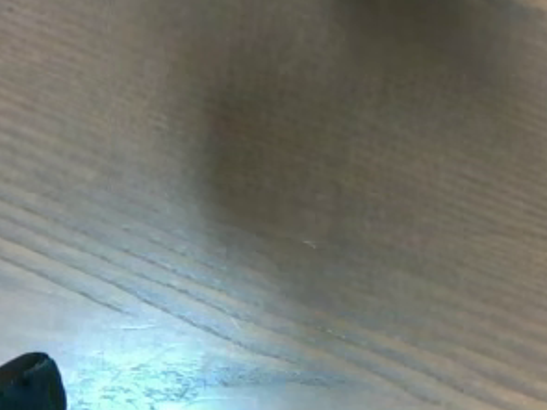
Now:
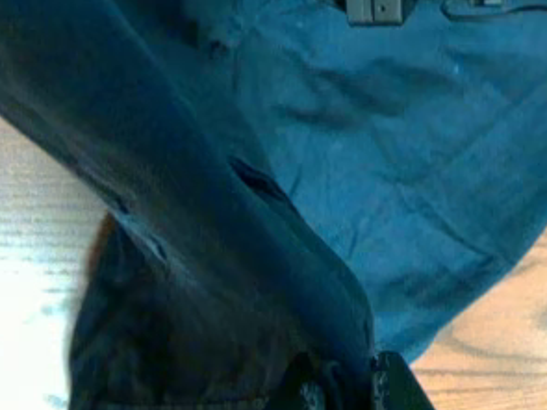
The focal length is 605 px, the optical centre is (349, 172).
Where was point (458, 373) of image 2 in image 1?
out of view
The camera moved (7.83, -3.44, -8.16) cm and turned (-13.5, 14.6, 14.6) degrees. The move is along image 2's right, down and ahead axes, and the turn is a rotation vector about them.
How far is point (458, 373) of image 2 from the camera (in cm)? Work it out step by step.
Same point in image 1: out of view, so can't triangulate
Estimated depth ≈ 44.2 cm
